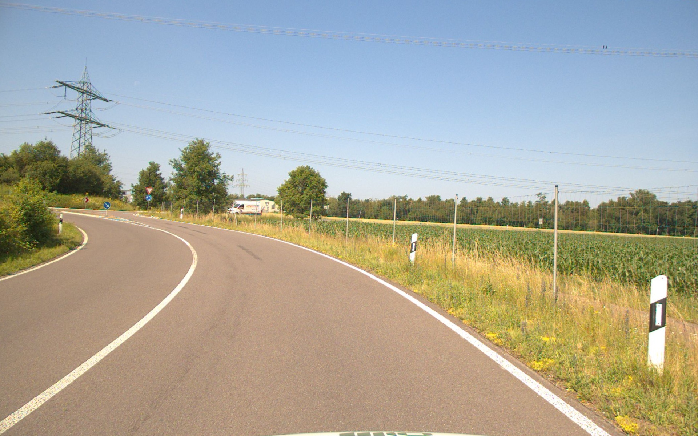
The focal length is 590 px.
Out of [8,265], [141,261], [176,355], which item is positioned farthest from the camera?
[141,261]

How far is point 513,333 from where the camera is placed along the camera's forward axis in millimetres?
7115

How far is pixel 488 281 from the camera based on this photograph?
35.6 ft

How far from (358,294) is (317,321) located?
108 inches

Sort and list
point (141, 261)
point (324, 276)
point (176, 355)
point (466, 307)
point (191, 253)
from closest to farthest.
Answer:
1. point (176, 355)
2. point (466, 307)
3. point (324, 276)
4. point (141, 261)
5. point (191, 253)

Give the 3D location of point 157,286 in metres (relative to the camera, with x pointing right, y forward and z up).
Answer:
(-4.17, 12.41, -1.45)

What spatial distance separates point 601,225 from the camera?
25.0 ft

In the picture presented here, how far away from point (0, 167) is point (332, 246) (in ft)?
203

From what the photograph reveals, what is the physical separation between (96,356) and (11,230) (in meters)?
14.7

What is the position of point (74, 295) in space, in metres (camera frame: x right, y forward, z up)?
(-5.36, 11.23, -1.47)

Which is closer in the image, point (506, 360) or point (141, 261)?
point (506, 360)

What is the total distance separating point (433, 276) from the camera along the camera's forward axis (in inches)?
521

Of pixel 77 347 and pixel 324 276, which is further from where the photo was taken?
pixel 324 276

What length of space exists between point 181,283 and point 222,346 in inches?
244

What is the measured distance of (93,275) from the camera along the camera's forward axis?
14.5 meters

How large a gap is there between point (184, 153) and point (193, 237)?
129ft

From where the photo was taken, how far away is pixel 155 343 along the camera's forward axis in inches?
279

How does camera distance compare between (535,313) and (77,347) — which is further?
(535,313)

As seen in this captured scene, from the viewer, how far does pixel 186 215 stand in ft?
184

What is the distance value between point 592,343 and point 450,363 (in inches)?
73.0

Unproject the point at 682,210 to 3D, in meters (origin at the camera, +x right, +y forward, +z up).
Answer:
(3.39, 6.06, 0.04)

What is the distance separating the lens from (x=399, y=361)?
6.23 meters

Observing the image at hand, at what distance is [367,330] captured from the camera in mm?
7769
